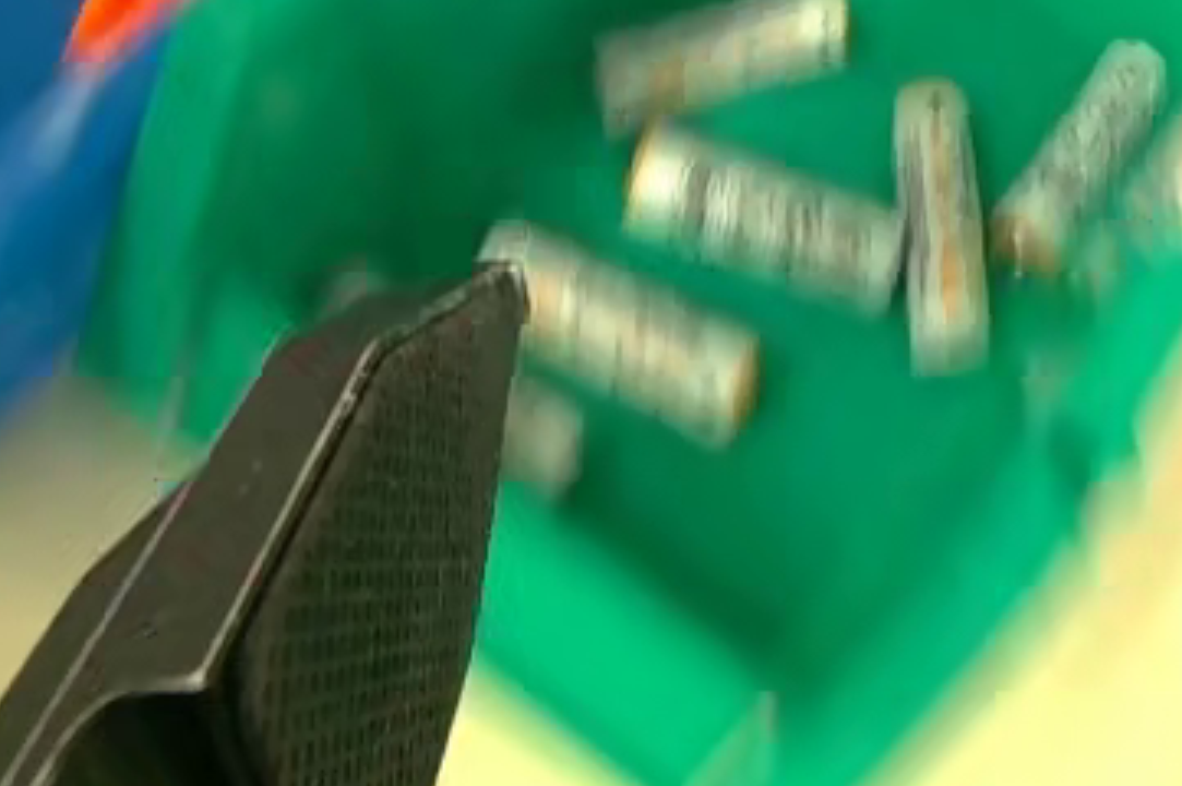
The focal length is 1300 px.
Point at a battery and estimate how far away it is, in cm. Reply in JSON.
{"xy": [780, 31], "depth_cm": 24.1}
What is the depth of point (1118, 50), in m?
0.25
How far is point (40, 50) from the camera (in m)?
0.21
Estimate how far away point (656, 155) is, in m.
0.23
